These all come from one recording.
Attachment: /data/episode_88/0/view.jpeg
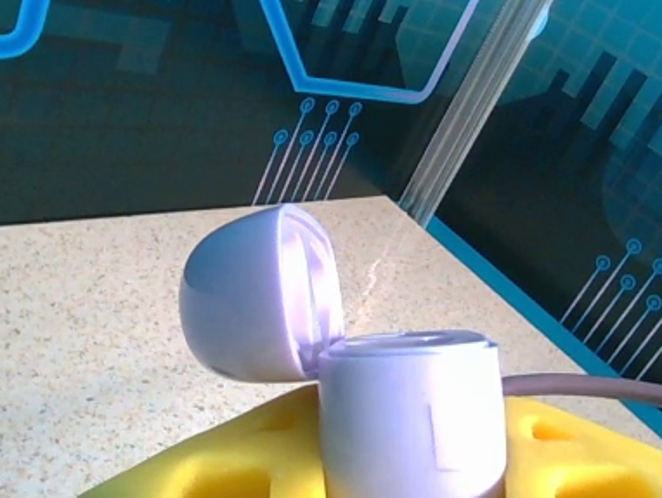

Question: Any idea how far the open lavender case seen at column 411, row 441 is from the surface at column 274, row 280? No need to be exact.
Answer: 1 inch

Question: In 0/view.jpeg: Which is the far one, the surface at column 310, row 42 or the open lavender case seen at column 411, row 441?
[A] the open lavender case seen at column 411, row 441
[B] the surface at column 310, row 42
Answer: B

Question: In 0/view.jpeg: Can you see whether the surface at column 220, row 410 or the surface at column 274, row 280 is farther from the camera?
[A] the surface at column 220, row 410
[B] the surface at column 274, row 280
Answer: A

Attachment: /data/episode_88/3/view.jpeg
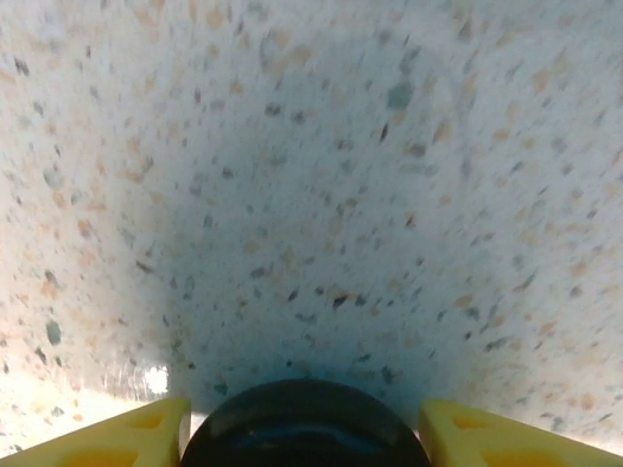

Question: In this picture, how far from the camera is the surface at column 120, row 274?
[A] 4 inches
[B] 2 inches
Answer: A

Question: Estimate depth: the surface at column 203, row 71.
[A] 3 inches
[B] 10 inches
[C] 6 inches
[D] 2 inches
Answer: A

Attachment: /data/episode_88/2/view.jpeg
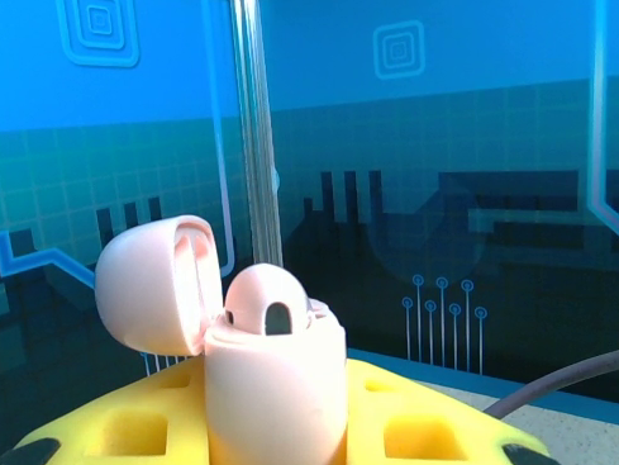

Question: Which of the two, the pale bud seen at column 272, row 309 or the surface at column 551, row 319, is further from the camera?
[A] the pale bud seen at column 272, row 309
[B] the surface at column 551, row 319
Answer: B

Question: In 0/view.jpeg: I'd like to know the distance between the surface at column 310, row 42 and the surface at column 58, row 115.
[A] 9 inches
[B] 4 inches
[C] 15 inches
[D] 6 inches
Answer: A

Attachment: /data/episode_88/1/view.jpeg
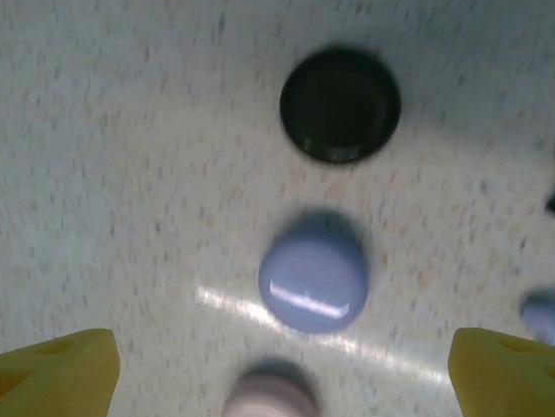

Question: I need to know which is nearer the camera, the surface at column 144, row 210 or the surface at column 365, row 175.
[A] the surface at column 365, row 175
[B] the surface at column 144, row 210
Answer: A

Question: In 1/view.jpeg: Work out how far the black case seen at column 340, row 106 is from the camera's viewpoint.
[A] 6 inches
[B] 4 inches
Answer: A

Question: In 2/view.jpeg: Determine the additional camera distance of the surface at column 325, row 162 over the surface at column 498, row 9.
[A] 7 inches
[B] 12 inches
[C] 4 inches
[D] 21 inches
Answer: A

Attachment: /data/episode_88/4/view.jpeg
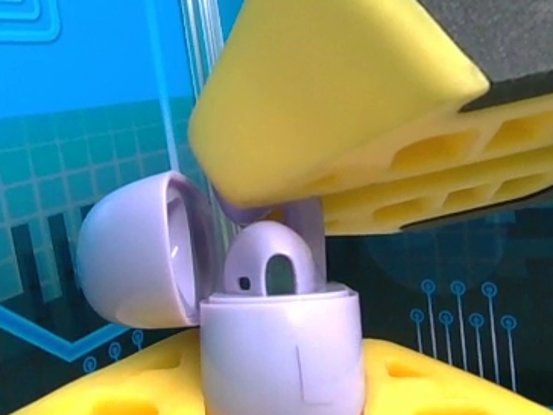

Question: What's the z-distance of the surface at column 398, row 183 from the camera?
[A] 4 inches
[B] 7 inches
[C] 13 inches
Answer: A

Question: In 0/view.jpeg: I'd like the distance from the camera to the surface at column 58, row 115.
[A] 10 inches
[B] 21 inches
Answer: B

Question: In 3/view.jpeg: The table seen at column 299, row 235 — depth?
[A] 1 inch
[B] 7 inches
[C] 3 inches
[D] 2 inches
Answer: C

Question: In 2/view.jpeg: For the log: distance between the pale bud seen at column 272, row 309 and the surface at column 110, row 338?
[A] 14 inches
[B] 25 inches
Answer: B

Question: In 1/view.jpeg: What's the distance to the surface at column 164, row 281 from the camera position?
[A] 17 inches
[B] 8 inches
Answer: B

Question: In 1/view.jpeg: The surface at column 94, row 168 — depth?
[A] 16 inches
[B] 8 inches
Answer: B

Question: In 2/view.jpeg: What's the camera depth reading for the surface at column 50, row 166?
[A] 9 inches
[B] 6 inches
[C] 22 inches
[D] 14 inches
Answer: C

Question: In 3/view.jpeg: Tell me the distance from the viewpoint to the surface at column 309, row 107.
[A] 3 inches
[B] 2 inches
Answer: A

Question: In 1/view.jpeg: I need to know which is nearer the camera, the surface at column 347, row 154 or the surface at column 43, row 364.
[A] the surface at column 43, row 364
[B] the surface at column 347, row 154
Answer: A

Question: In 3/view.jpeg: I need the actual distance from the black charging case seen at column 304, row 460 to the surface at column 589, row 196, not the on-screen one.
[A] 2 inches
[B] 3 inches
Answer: B

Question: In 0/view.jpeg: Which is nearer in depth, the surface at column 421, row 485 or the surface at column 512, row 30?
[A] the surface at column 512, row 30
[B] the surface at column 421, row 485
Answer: B

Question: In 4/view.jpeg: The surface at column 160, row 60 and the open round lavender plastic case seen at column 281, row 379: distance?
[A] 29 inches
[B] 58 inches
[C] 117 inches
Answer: A

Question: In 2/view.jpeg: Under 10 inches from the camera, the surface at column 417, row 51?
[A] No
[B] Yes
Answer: A

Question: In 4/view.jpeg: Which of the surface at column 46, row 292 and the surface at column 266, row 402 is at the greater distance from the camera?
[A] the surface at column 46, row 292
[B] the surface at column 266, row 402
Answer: A

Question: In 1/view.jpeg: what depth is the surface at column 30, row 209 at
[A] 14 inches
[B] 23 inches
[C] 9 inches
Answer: C

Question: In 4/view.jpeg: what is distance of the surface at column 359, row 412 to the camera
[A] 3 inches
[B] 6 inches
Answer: A

